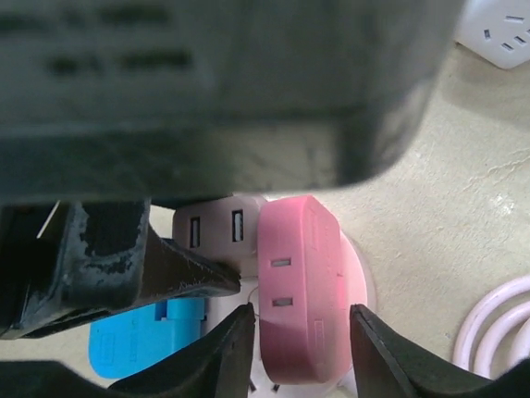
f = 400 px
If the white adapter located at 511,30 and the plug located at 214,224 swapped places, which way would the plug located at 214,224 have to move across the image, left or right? right
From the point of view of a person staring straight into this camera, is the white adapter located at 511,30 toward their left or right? left
